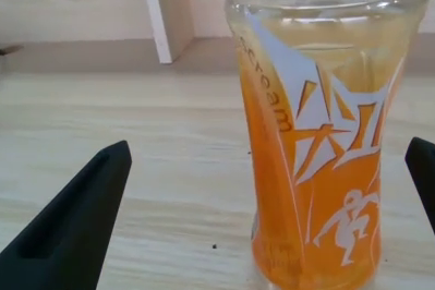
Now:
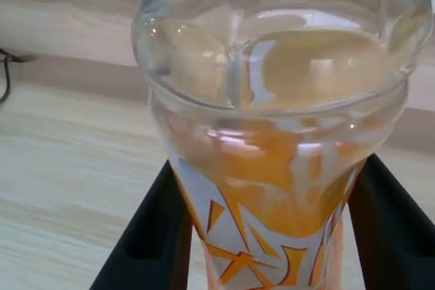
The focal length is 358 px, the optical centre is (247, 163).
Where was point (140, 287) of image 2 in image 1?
on the gripper
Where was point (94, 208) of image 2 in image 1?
hidden
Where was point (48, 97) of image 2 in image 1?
[39, 85]
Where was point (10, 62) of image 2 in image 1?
out of view
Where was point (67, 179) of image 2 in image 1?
[73, 167]
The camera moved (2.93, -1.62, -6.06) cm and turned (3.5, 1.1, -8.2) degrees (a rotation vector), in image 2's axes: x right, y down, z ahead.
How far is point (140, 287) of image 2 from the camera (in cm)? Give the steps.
Match in image 1: it moves with the camera, so can't triangulate
Depth by eye ≈ 7.2 cm
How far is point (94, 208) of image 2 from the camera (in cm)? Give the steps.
Match in image 1: hidden, so can't triangulate
Depth by eye ≈ 33.9 cm
